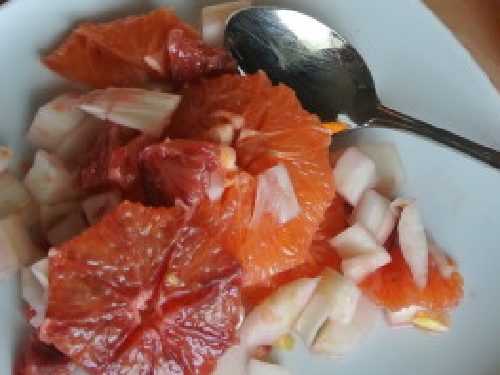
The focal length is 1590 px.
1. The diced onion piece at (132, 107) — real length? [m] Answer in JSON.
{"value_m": 0.029}
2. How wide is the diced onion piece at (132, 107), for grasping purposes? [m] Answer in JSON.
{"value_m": 0.012}
